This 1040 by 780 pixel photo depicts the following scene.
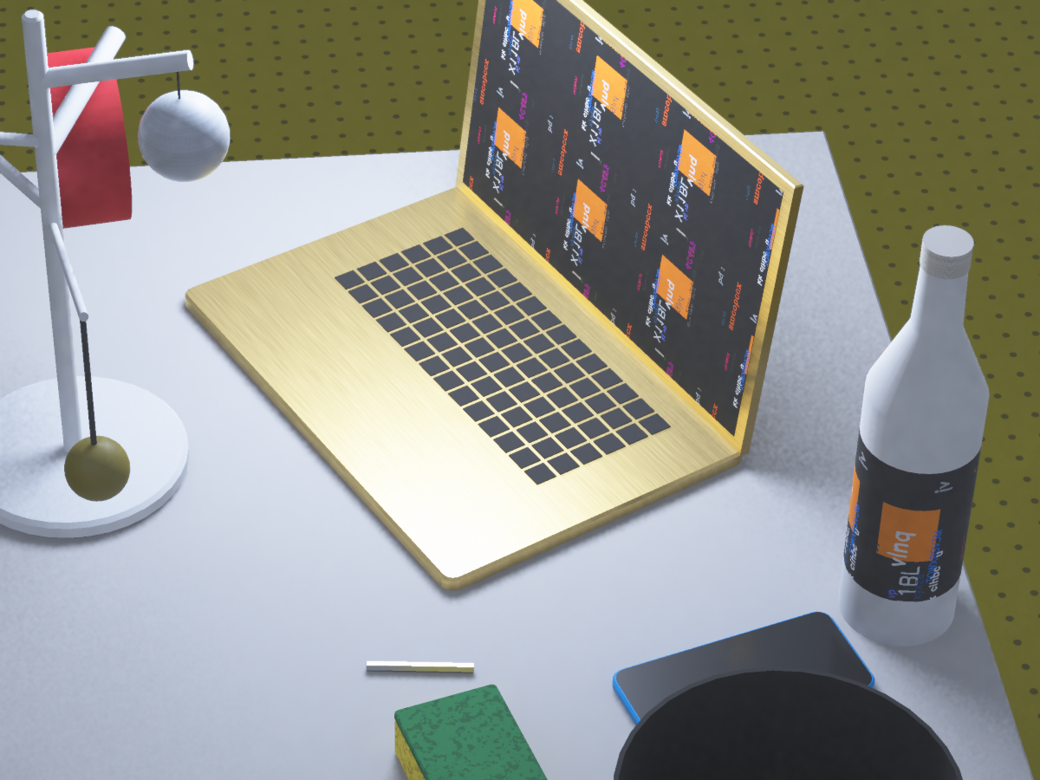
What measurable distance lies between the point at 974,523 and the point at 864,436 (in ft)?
5.20

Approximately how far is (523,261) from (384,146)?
1731 mm

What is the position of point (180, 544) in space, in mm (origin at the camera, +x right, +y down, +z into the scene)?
(-224, 102, 2059)

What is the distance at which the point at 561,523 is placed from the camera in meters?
2.06

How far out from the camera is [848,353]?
222.5 cm

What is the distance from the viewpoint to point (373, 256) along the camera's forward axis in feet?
7.47

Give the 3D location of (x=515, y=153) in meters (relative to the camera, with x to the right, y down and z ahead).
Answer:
(-0.003, -0.172, 2.261)

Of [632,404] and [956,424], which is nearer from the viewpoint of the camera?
[956,424]

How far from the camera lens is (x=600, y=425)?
84.22 inches

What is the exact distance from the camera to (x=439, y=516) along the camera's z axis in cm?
206.8

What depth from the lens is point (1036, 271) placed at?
382.0 cm

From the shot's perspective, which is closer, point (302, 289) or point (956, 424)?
point (956, 424)

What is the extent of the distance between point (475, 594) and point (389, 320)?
0.27 metres

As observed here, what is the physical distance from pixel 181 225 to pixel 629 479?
1.423 ft

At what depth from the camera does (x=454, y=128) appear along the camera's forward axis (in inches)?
158.21

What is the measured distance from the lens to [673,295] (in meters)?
2.14

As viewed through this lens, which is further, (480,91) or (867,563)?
(480,91)

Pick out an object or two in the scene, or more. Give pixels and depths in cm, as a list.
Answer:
- ball (184, 136): 190.3 cm
- bottle (917, 461): 189.9 cm
